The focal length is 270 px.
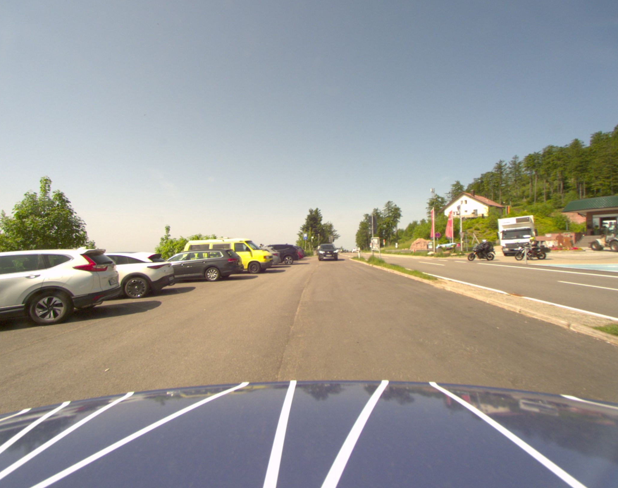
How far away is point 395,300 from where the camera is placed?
309 inches

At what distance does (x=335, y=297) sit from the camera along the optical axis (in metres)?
8.23

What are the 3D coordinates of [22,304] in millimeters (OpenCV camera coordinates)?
(-5945, 1241, 5264)

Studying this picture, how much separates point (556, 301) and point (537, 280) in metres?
4.62

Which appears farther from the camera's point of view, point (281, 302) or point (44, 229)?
point (44, 229)

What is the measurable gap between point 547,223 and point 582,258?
52549 mm

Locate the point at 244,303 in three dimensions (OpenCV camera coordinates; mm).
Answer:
(-1867, 1704, 7616)

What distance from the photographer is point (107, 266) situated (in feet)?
22.0

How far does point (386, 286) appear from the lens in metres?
10.1

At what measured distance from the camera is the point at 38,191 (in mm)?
11705

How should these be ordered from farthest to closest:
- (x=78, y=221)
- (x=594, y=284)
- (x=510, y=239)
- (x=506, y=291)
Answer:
(x=510, y=239) → (x=78, y=221) → (x=594, y=284) → (x=506, y=291)

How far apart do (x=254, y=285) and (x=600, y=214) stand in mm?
44362

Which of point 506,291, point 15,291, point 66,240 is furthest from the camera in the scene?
point 66,240

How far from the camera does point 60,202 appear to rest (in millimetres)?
12398

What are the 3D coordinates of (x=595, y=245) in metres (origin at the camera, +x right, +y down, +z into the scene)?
(26.57, 0.15, 26.94)

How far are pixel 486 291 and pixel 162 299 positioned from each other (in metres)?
10.4

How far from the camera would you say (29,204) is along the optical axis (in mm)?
11458

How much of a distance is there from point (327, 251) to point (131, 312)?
19.5 meters

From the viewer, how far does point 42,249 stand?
10.9 m

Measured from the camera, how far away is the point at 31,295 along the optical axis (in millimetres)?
5322

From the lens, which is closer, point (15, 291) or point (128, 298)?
point (15, 291)

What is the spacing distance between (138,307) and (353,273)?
1016 cm
